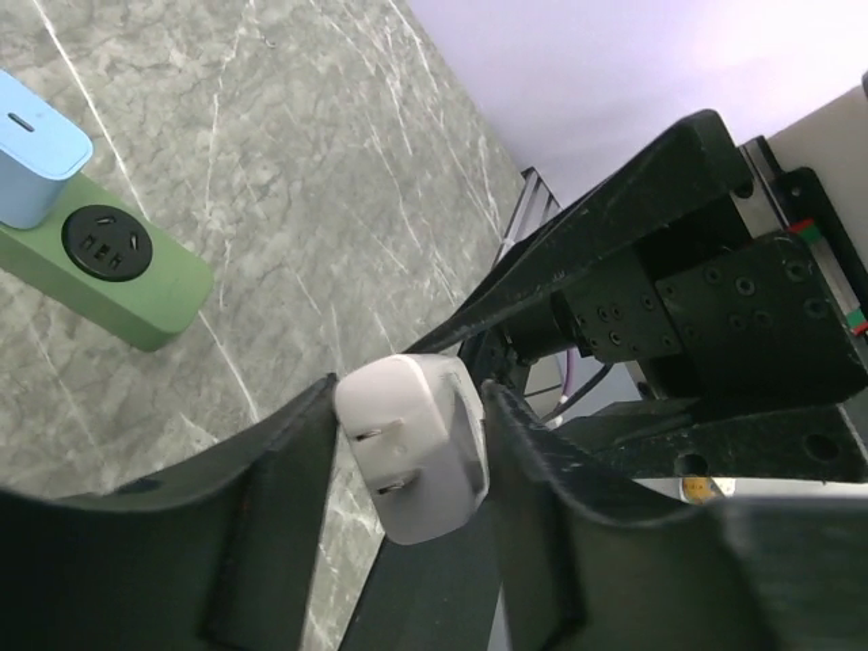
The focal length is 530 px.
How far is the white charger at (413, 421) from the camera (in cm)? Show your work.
True size ≈ 4.7 cm
Opposite edges: (387, 358), (458, 527)
Size in the image = sqrt((458 - 387)^2 + (527 - 358)^2) = 183 px
Distance = focal length * true size / size in the image = 530 * 4.7 / 183 = 13.6 cm
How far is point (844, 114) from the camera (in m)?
0.115
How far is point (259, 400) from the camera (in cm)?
30.3
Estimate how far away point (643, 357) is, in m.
0.188
